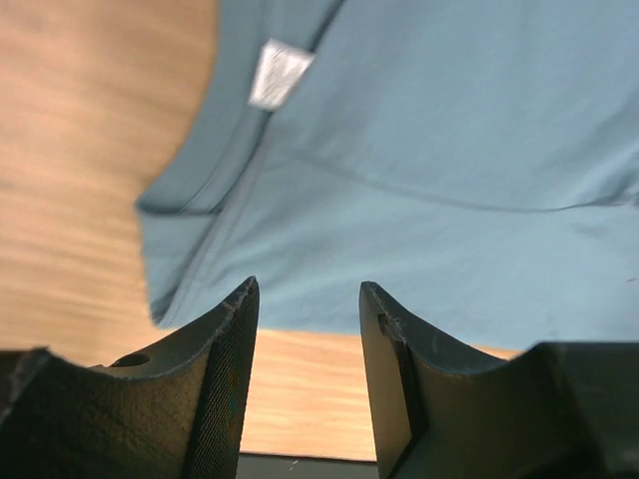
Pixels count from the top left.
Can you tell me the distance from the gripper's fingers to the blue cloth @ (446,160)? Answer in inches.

Roughly 4.4 inches.

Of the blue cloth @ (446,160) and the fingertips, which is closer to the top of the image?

The blue cloth @ (446,160).

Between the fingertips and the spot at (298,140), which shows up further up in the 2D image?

The spot at (298,140).

